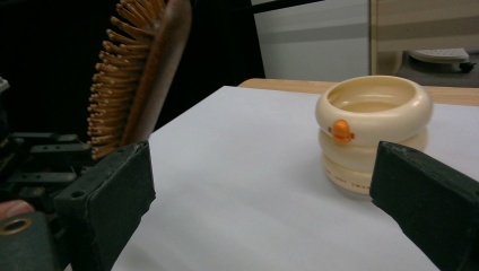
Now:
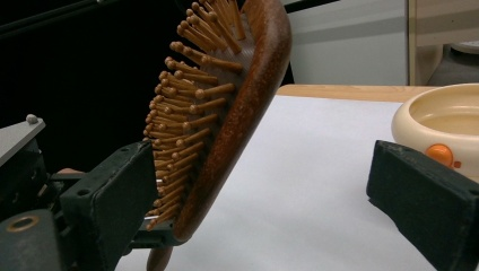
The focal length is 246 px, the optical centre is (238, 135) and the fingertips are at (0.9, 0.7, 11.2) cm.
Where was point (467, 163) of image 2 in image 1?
[361, 135]
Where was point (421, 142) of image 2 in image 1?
[331, 120]
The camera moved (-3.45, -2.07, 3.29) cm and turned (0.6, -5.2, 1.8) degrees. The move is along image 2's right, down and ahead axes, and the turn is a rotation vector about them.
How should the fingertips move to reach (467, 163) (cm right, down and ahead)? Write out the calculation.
Match in image 1: (361, 135)
Lens distortion: small
Corrected for the turn = (361, 135) rotated by (-0.6, 5.2, -1.8) degrees = (390, 133)
Disparity in x = 390 - 467 = -77 px
Pixels from centre = 390 - 238 = 152 px
Depth = (focal length * move right - pixels from centre * move ahead) / disparity = (246 * (-3.45) - 152 * 3.29) / (-77) = (-848.7 - 500.08) / (-77) = -1348.78 / (-77) = 17.5 cm
Right of the camera = (x - centre x) * depth / focal length = (467 - 238) * 17.5 / 246 = 16.3 cm
Down from the camera = (y - centre y) * depth / focal length = (163 - 135) * 17.5 / 246 = 2.0 cm
Offset = (right, down, depth) - fingertips = (16.3, 2.0, 17.5) - (0.9, 0.7, 11.2) = (15.4, 1.3, 6.3) cm
Between the fingers? no
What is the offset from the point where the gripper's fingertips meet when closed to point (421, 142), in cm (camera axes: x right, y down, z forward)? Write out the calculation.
Match in image 1: (331, 120)
Lens distortion: small
Corrected for the turn = (331, 120) rotated by (-0.6, 5.2, -1.8) degrees = (357, 119)
Disparity in x = 357 - 421 = -64 px
Pixels from centre = 357 - 238 = 119 px
Depth = (focal length * move right - pixels from centre * move ahead) / disparity = (246 * (-3.45) - 119 * 3.29) / (-64) = (-848.7 - 391.51) / (-64) = -1240.21 / (-64) = 19.4 cm
Right of the camera ~ 14.6 cm
Down from the camera ~ 0.6 cm
Offset = (right, down, depth) - fingertips = (14.6, 0.6, 19.4) - (0.9, 0.7, 11.2) = (13.7, -0.1, 8.2) cm
Between the fingers? no
